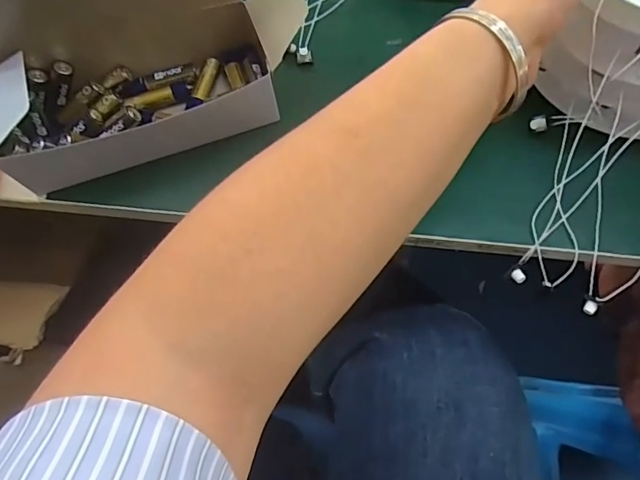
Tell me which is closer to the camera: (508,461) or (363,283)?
(363,283)

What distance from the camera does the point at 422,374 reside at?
35.1cm

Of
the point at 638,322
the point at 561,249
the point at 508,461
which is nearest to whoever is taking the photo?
the point at 561,249

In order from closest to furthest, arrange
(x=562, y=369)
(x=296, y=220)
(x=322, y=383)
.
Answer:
(x=296, y=220) → (x=322, y=383) → (x=562, y=369)

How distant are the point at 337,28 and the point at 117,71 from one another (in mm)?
163

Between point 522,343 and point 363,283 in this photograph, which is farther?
point 522,343

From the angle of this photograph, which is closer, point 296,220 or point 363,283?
point 296,220

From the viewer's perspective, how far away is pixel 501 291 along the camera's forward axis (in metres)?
1.010

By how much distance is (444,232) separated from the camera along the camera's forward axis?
0.302m

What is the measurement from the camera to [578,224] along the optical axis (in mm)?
298

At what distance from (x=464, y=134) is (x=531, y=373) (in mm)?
934

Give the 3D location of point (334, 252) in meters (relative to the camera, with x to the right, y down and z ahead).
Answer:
(0.006, 0.004, 0.176)

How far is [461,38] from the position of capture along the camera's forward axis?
19.5cm

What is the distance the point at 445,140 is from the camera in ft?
0.663

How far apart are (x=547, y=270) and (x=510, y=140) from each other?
0.090 meters

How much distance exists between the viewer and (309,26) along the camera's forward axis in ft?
1.152

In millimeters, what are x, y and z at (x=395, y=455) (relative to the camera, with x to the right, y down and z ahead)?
(55, 154, 349)

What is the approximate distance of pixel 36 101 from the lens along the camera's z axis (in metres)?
0.306

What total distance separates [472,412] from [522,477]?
0.056m

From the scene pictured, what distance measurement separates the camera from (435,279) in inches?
39.70

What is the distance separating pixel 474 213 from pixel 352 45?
166 mm

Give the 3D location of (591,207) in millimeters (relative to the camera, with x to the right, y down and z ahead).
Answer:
(172, -21, 295)

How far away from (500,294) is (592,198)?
0.760 m
